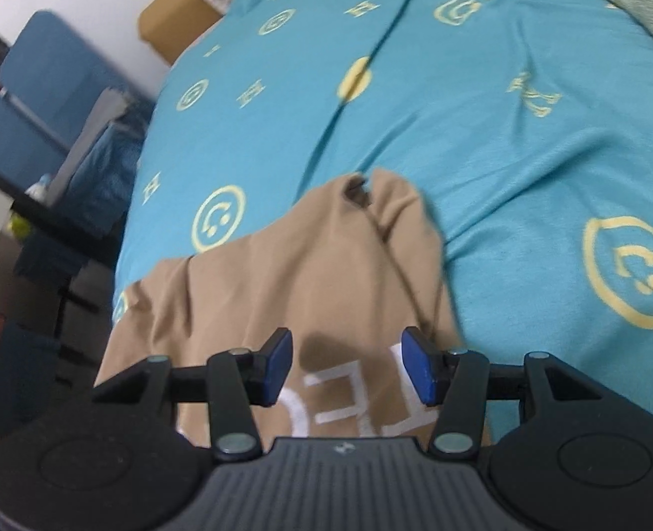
How far away from the viewer does the blue chair located at (45, 88) sit in cm?
Answer:
Depth: 94.2 cm.
How far away from the viewer does the surface at (489, 204) sit in cm?
Answer:
Depth: 19.9 cm.
How far away from the viewer does the surface at (101, 300) sit in cm?
Answer:
Depth: 132.4 cm.
How far away from the viewer does the surface at (567, 279) sit in cm?
Answer:
Depth: 16.2 cm.
How far away from the viewer does the surface at (322, 71) sit in cm?
Answer:
Depth: 38.4 cm.
How far away from the viewer does the surface at (429, 59) sit in cm?
Answer:
Depth: 31.5 cm.
